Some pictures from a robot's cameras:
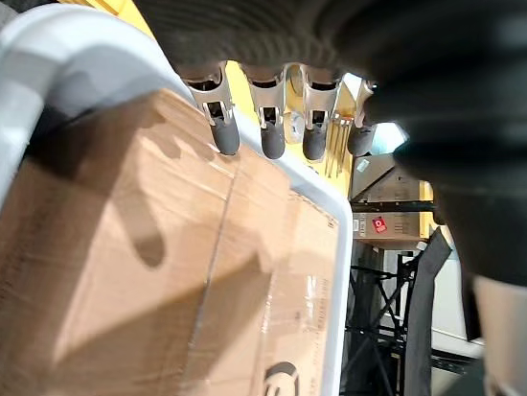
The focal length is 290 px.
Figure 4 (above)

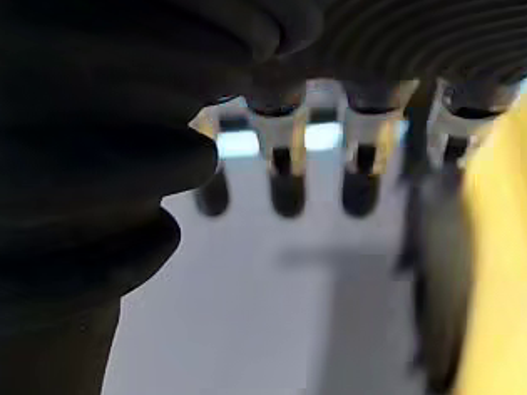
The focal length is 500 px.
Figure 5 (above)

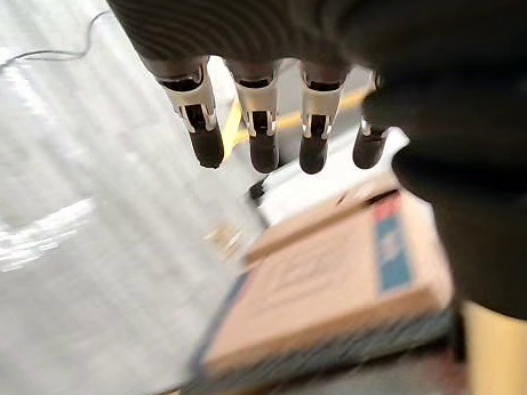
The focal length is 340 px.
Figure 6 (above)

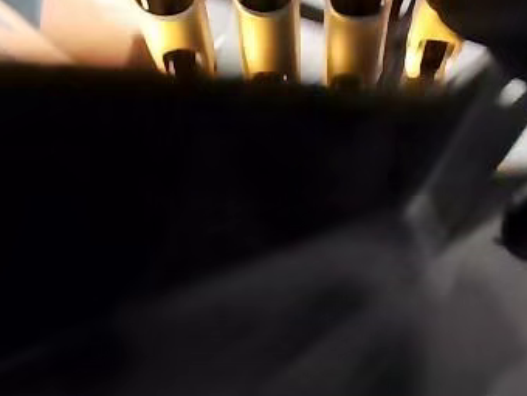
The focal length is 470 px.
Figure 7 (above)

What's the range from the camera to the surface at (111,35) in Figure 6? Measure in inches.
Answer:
41.9
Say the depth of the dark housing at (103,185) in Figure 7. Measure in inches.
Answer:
3.8
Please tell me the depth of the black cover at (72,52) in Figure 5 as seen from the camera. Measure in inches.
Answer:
2.0
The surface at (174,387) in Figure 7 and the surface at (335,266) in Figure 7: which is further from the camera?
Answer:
surface at (335,266) in Figure 7
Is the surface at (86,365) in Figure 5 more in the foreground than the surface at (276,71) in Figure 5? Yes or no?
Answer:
Yes
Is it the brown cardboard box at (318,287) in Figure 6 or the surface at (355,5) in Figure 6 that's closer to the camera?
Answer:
surface at (355,5) in Figure 6
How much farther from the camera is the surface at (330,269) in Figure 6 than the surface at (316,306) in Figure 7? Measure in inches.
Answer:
24.1
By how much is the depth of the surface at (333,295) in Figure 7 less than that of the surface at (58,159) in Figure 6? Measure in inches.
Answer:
25.0
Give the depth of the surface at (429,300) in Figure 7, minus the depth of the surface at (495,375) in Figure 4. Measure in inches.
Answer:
1.4
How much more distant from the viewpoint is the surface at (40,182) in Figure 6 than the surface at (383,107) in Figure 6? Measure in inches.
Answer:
25.4
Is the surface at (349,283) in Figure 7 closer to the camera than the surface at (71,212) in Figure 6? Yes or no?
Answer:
Yes
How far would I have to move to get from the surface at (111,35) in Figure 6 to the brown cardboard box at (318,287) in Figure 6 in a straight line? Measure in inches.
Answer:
36.3
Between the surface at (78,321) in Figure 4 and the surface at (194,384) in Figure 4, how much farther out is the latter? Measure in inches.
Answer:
1.8
